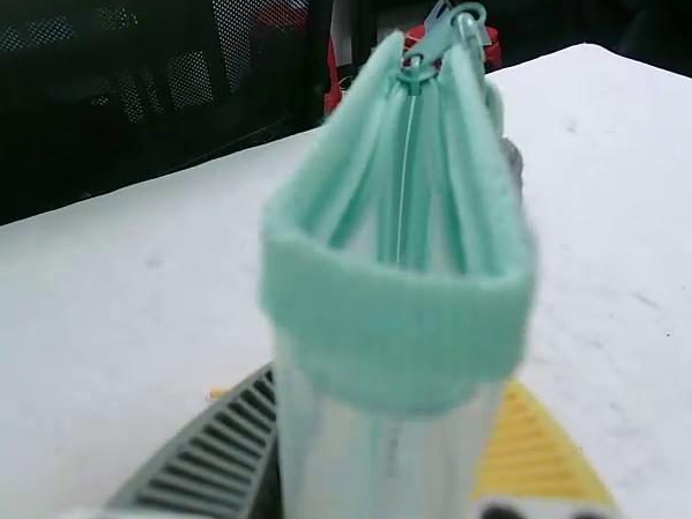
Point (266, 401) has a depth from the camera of fifteen centimetres.
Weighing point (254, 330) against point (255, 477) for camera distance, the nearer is point (255, 477).
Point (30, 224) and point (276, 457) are forty-nine centimetres apart.
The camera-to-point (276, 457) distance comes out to thirteen centimetres.
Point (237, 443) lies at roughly thirteen centimetres from the camera.
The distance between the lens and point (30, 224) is fifty-one centimetres.
